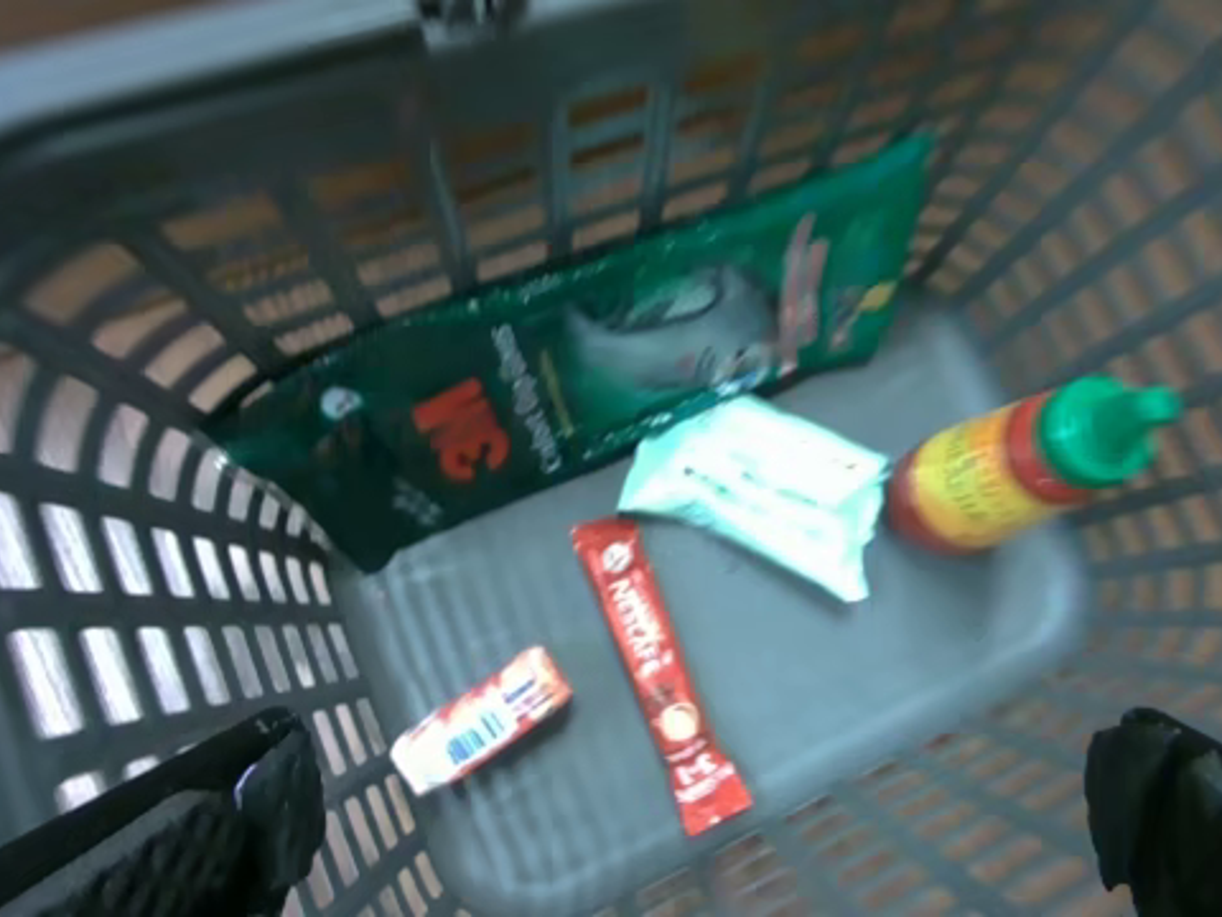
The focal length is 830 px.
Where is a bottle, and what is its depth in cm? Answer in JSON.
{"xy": [1017, 462], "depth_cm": 31.7}
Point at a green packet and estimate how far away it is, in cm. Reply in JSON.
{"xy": [502, 390], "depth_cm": 33.5}
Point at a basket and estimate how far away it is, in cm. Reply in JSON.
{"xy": [215, 182], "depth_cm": 19.7}
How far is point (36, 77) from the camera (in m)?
0.165
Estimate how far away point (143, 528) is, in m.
0.245
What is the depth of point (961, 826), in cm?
30.8
